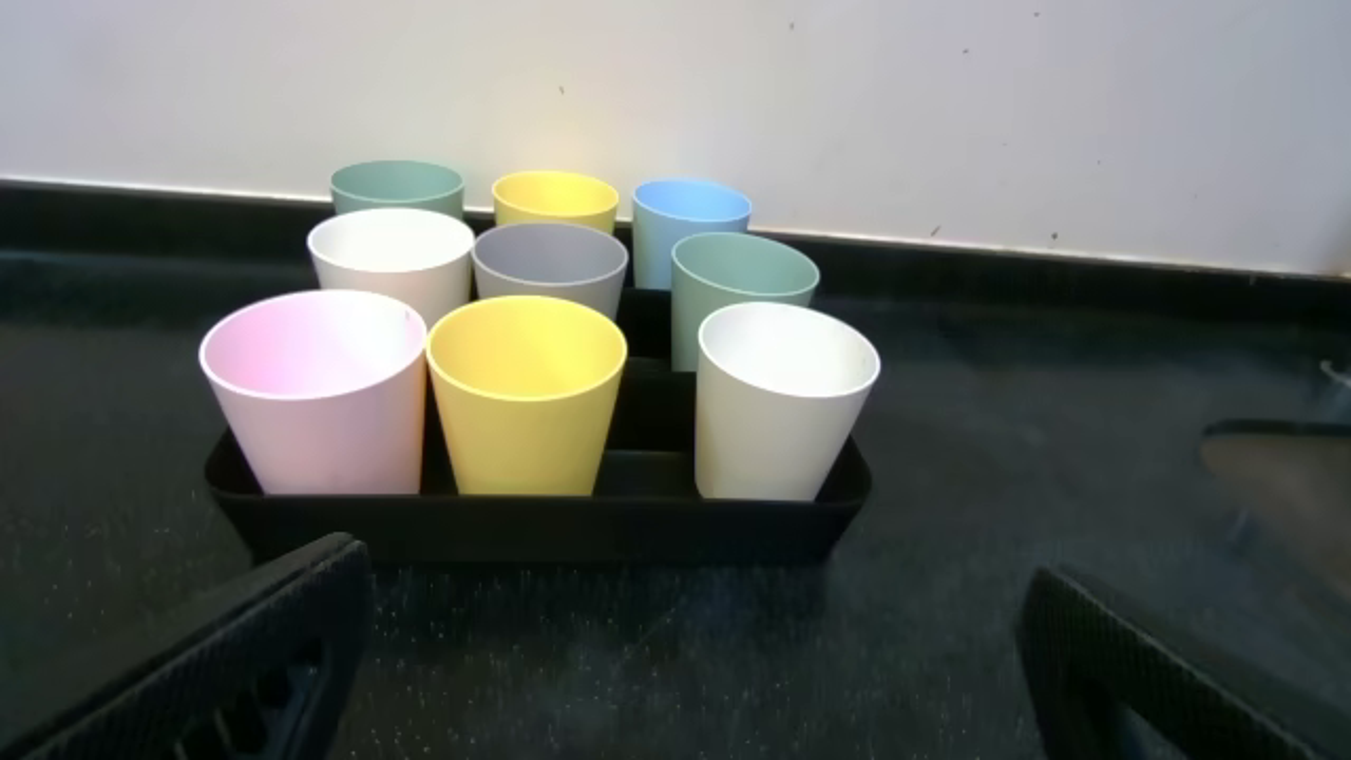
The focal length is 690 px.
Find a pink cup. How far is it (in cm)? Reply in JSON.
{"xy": [311, 357], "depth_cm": 26.8}
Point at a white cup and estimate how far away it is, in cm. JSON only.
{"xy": [790, 366], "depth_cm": 30.4}
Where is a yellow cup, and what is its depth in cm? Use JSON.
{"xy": [528, 351], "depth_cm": 29.1}
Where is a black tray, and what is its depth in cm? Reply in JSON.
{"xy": [644, 520], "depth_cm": 26.2}
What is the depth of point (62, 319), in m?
0.394
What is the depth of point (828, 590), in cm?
28.5
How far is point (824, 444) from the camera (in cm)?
26.4
